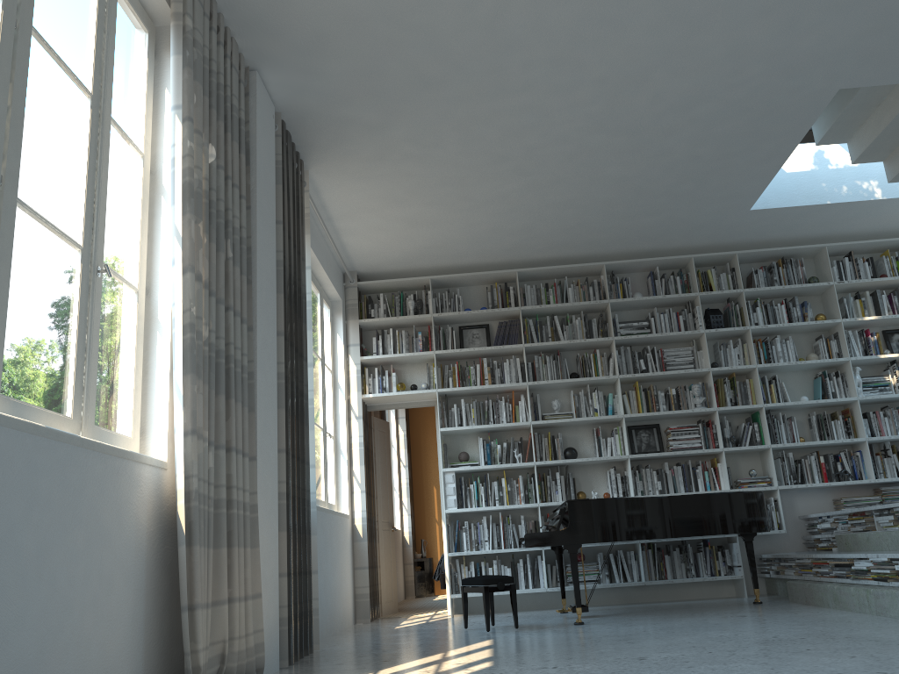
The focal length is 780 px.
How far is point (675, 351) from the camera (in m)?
7.392
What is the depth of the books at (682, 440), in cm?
717.6
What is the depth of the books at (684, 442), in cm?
718.0
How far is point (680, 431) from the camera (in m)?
7.195
